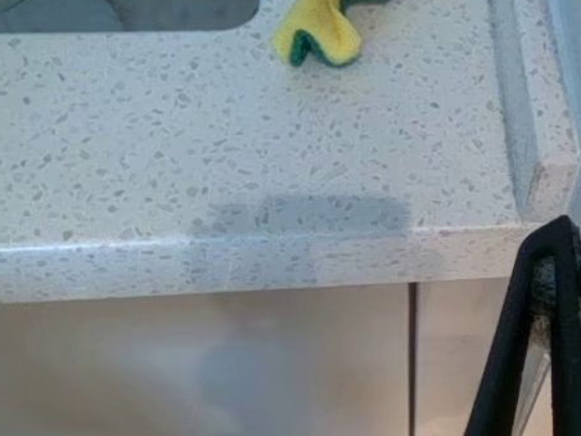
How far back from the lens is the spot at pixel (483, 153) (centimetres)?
Close to 31.3 centimeters.
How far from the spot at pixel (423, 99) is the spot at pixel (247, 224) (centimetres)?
Looks like 8.5 centimeters.
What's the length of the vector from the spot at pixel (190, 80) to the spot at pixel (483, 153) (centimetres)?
About 11.7 centimeters apart.
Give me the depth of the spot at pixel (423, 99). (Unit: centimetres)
I'd estimate 32.9 centimeters.
